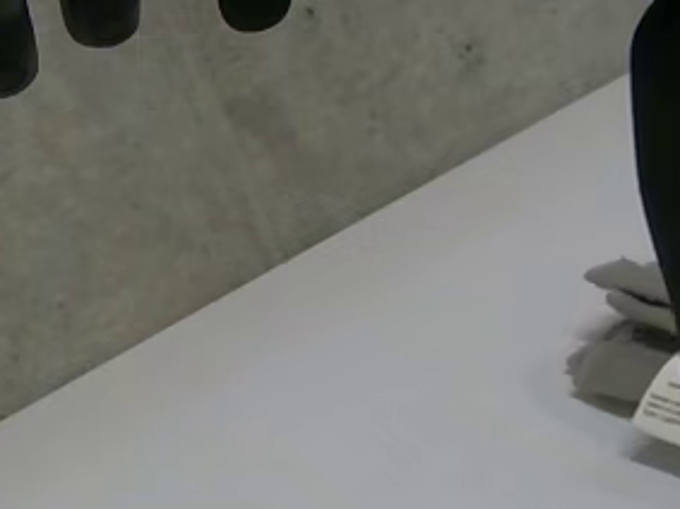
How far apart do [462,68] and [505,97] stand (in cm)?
4.5

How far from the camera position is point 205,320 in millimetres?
650

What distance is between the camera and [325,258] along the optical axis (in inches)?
26.40

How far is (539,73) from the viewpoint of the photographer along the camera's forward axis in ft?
2.60

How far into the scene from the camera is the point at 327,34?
714 millimetres

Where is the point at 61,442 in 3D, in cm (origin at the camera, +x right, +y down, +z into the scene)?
(-16.1, 10.8, 52.7)

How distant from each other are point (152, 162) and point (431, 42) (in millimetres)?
236

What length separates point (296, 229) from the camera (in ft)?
2.34

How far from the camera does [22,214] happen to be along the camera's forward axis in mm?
630

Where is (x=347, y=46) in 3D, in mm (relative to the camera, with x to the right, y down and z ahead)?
(4, -150, 721)

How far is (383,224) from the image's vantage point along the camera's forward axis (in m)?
0.69

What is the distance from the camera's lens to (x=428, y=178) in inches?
29.77

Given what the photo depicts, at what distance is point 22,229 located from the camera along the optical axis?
631 mm

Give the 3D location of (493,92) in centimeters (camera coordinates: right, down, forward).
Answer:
(12.0, -12.5, 77.7)
